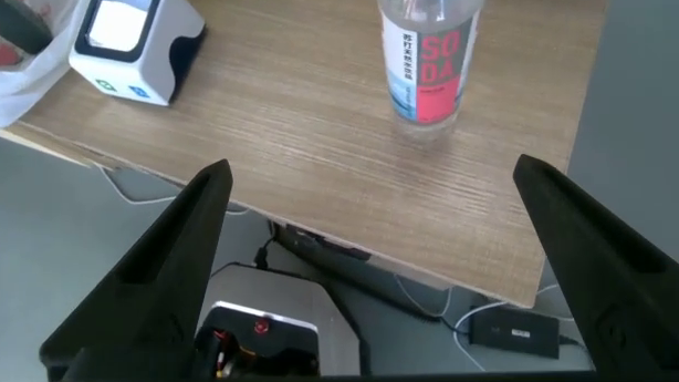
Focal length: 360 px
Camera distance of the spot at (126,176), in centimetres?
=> 122.7cm
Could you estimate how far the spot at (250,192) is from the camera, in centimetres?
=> 35.9cm
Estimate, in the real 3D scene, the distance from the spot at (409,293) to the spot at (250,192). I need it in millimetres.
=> 725mm
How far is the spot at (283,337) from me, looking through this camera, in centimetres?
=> 83.3cm
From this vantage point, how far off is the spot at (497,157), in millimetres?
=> 330mm
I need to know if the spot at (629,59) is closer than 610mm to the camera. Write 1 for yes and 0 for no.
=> 0
